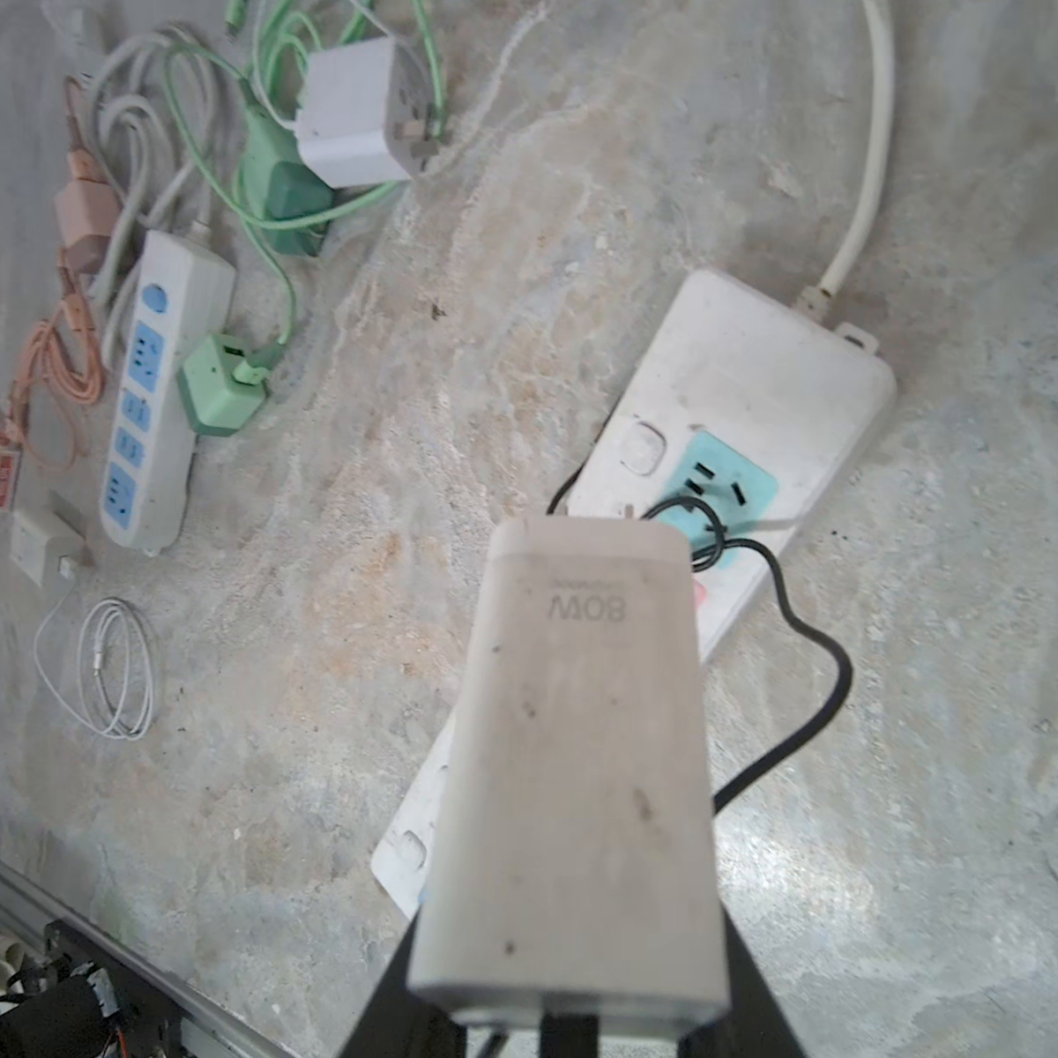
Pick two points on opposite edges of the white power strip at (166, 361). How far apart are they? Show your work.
Real span ≈ 19.2 cm
Edges: (126, 546), (193, 243)
Apparent span = sqrt((193 - 126)^2 + (546 - 243)^2) = 310 px
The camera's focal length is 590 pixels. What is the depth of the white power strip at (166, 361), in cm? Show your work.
Depth = focal length * real span / apparent span = 590 * 19.2 / 310 = 36.5 cm
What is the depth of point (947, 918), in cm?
21.1
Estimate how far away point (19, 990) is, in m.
0.54
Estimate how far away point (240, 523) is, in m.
0.39
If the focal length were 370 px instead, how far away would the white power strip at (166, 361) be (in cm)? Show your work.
Depth = focal length * real span / apparent span = 370 * 19.2 / 310 = 22.9 cm
